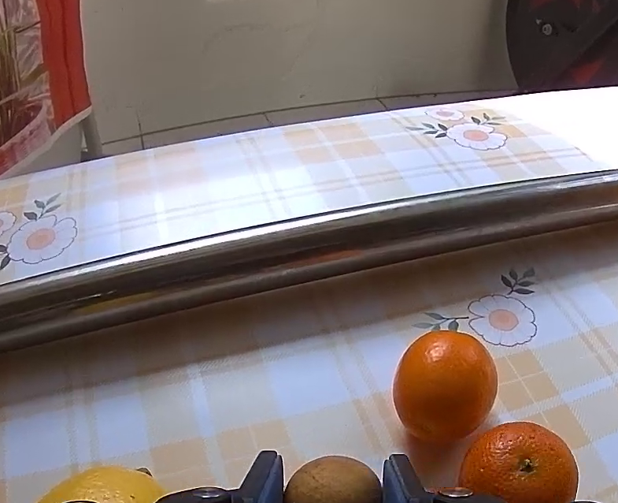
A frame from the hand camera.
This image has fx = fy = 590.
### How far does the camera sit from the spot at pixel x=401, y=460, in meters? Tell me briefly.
From the lens, the spot at pixel x=401, y=460 is about 0.134 meters away.

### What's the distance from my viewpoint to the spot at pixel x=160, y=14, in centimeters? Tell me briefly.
The spot at pixel x=160, y=14 lies at roughly 117.3 centimeters from the camera.

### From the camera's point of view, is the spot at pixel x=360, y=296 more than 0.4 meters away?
no

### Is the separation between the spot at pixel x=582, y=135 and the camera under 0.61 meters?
yes

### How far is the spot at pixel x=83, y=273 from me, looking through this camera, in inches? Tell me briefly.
The depth of the spot at pixel x=83, y=273 is 8.8 inches.

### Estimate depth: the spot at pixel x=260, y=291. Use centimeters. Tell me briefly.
The distance between the lens and the spot at pixel x=260, y=291 is 24.3 centimeters.

